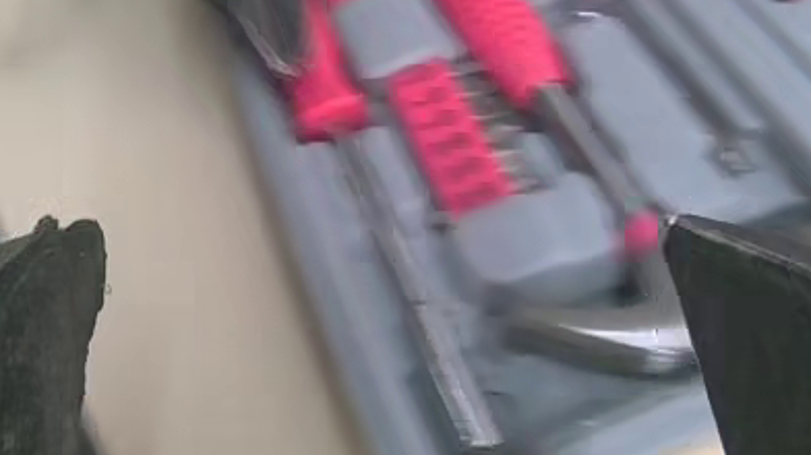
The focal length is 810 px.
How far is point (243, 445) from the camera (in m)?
0.18
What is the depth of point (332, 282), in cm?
18.8
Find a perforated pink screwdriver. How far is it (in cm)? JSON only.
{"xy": [485, 3], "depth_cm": 21.6}
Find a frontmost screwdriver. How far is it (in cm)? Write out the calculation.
Location: (329, 106)
Opposite edges: (306, 54), (467, 453)
Apparent size = √((467 - 306)² + (453 - 54)²) = 430 px
Physical size ≈ 10.6 cm
Distance = focal length · physical size / apparent size = 810 · 10.6 / 430 = 20.0 cm
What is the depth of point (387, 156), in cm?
20.6
